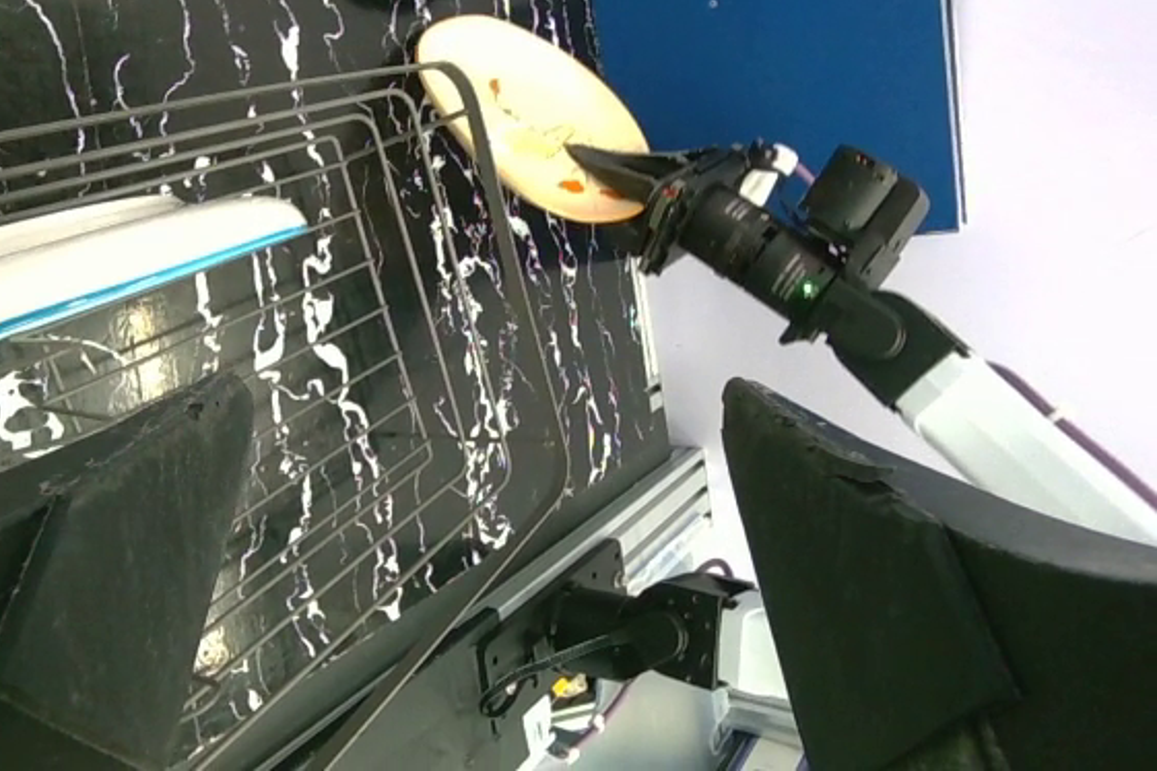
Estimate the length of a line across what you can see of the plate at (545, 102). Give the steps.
True span ~ 18.2 cm
Edge pixels: (476, 17), (618, 221)
Span in the image = sqrt((618 - 476)**2 + (221 - 17)**2) = 249 px
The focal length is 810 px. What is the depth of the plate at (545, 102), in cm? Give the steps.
Distance = focal length * true span / span in the image = 810 * 18.2 / 249 = 59.2 cm
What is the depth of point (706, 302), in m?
0.845
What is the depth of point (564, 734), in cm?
62.8
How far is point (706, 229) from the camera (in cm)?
56.3
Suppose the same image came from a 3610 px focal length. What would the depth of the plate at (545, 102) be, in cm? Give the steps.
Distance = focal length * true span / span in the image = 3610 * 18.2 / 249 = 263.9 cm
